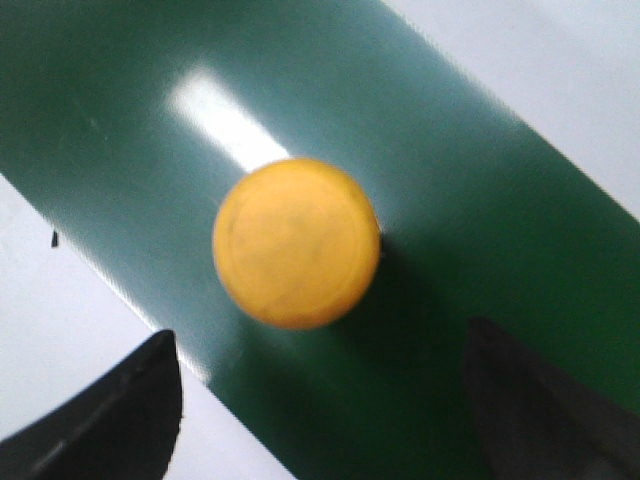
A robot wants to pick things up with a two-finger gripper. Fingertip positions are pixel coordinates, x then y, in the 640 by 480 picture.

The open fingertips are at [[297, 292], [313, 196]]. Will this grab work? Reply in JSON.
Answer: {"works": false, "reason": "too_narrow"}

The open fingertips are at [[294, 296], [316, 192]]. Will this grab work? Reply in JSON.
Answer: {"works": false, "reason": "too_narrow"}

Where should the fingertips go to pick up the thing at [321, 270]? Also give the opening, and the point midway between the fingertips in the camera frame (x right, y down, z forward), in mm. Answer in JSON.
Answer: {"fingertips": [[284, 351], [326, 138]], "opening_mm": 64, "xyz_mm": [-3, 5, 144]}

